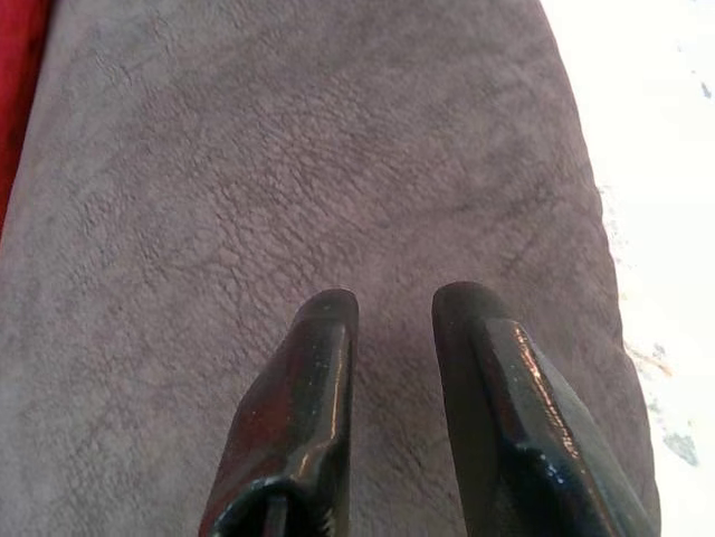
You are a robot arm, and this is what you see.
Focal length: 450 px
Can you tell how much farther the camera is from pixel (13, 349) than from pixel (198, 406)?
approximately 3cm
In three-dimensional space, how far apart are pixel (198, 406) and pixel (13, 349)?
approximately 8cm
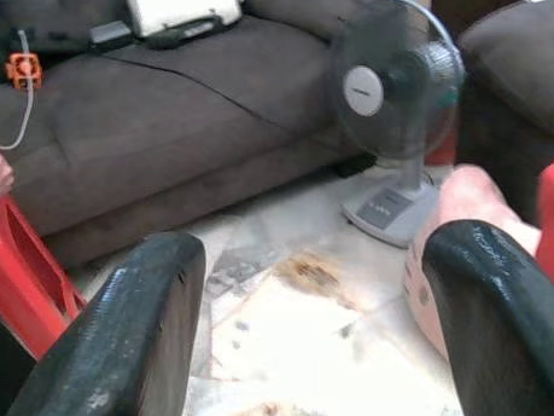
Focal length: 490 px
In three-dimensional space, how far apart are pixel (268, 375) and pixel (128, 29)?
approximately 86cm
